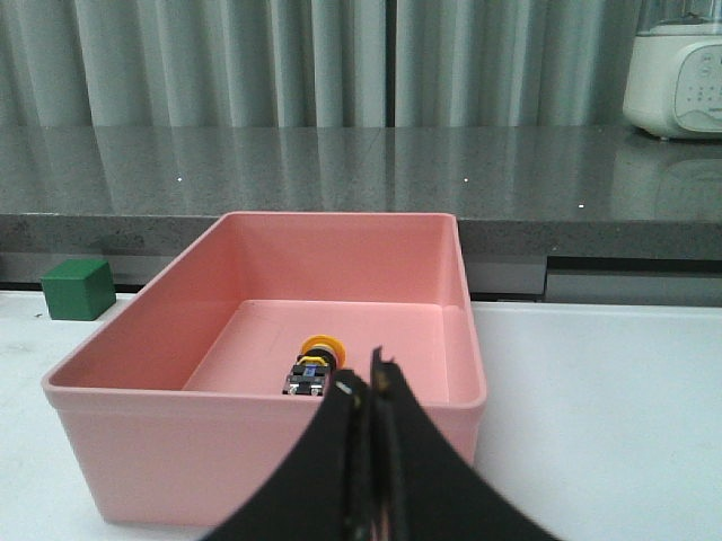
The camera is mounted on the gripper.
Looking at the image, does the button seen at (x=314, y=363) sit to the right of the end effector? no
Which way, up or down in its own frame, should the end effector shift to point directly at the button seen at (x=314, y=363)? down
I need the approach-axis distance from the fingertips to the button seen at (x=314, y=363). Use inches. 10.6
